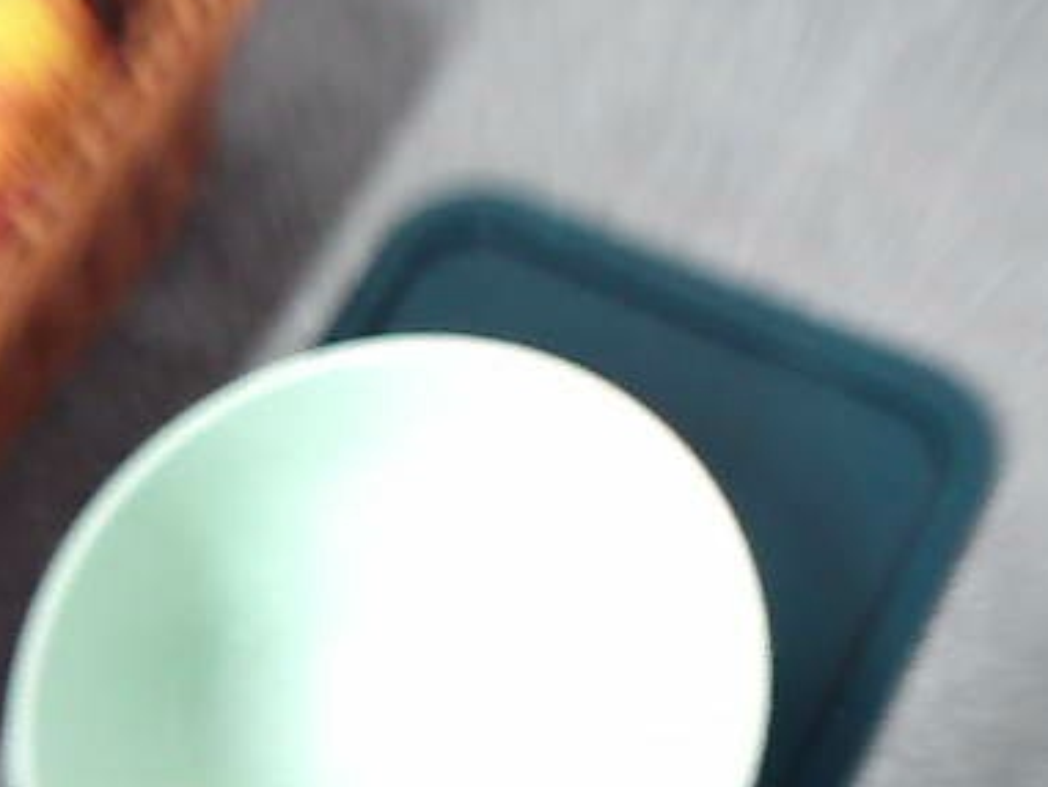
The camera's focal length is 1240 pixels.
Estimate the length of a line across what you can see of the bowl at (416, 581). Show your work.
Physical size ≈ 13.5 cm
Opposite edges: (29, 619), (756, 771)
Size in pixels = √((756 - 29)² + (771 - 619)²) = 743 px
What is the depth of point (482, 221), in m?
0.32
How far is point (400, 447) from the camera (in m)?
0.26
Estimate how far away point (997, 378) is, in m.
0.30
